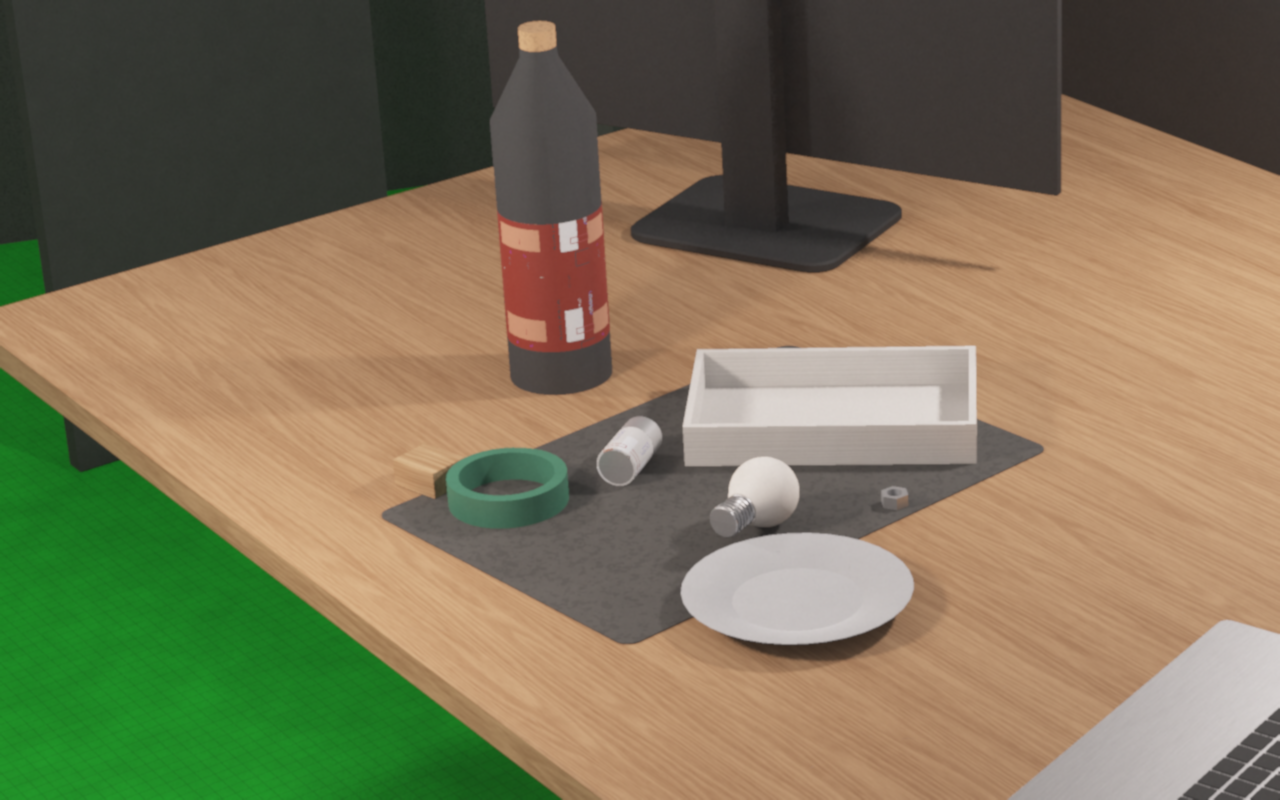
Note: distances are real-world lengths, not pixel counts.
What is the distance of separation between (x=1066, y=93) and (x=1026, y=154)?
0.485m

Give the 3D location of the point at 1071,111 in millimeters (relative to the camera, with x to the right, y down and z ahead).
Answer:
(440, -294, 3258)

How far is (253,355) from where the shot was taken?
281.1 centimetres

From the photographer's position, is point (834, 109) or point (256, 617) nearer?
point (834, 109)

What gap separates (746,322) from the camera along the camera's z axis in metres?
2.817

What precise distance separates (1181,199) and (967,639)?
0.869m

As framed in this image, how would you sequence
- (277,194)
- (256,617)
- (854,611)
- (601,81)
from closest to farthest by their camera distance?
(854,611), (601,81), (256,617), (277,194)

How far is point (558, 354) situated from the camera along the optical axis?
268.4 centimetres

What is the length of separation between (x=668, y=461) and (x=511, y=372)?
216mm

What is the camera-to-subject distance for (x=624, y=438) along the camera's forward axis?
2.537m

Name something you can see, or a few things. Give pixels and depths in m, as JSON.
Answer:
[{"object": "nut", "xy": [894, 498], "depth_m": 2.466}]

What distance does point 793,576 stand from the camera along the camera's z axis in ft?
7.786

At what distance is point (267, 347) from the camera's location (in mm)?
2826

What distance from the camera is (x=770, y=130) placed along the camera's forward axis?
2.936m

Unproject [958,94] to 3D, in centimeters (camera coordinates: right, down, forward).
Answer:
(28.3, -27.2, 284.7)

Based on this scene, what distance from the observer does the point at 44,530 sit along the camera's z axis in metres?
4.095

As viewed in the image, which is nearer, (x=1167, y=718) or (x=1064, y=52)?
(x=1167, y=718)

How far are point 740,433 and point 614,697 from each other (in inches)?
14.57
